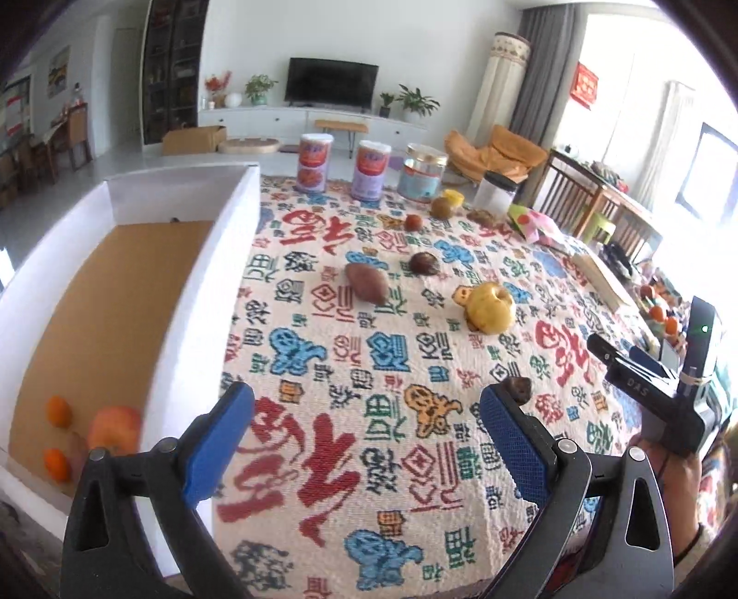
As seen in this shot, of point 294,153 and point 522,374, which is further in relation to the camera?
point 294,153

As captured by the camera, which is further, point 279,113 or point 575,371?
point 279,113

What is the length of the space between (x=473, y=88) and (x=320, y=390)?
3203 mm

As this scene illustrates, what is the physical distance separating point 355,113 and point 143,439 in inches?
114.72

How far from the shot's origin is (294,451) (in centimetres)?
21.0

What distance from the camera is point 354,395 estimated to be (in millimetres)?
259

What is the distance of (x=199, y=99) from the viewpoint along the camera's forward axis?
193.7 centimetres

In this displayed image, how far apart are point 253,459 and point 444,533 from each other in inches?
6.73

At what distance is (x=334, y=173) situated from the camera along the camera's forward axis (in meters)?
2.021

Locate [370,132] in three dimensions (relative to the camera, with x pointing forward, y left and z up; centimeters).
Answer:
(239.7, -4.5, 166.7)

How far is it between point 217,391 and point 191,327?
8.6 centimetres

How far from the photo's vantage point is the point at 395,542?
0.166 m

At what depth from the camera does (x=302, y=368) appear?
0.270 meters

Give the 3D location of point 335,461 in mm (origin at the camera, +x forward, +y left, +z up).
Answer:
(211, 25, -130)

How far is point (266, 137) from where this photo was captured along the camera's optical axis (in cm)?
233.2

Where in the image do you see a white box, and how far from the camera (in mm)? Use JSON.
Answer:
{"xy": [202, 295], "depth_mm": 191}

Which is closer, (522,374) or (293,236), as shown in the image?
(522,374)

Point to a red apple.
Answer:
(115, 425)

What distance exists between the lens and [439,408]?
0.262 m
